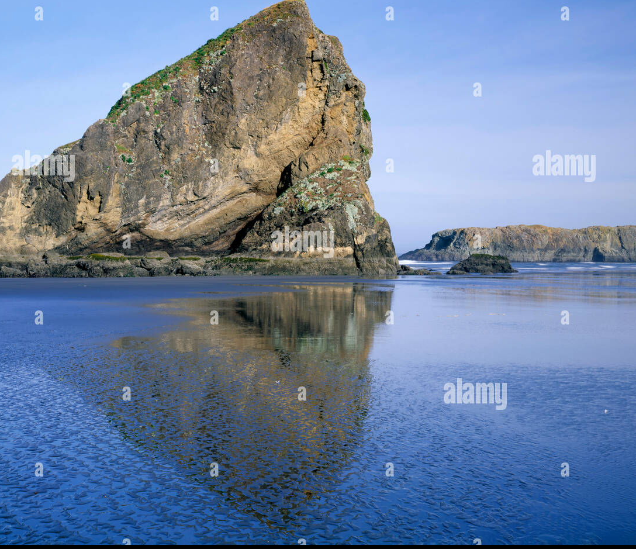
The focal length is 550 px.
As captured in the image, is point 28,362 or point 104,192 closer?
point 28,362

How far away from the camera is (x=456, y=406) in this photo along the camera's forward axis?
809 cm

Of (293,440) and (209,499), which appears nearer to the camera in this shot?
(209,499)

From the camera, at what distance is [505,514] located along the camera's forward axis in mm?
4562

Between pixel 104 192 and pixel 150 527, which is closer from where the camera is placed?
pixel 150 527

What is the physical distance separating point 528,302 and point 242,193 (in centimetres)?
4148

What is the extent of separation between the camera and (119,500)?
467 cm

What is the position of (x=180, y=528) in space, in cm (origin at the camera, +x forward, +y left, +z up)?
(422, 105, -193)

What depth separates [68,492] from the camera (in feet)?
15.8

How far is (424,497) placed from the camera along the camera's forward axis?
4822 mm

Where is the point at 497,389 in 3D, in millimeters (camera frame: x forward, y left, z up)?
(9212, -2939, -1880)

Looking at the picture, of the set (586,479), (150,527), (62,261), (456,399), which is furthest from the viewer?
(62,261)

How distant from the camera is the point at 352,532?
13.8ft

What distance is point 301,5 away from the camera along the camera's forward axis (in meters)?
63.3

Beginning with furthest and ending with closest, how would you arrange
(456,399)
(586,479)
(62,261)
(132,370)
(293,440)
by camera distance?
(62,261) > (132,370) > (456,399) > (293,440) > (586,479)

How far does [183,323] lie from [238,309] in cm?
474

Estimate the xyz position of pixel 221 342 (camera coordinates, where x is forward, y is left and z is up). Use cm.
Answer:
(1332, 234, -165)

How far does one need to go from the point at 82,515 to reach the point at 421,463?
126 inches

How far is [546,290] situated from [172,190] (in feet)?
130

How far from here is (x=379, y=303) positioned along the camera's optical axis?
25507 millimetres

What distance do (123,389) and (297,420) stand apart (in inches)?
126

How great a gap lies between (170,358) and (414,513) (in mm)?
7755

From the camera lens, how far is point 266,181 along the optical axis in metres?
63.1
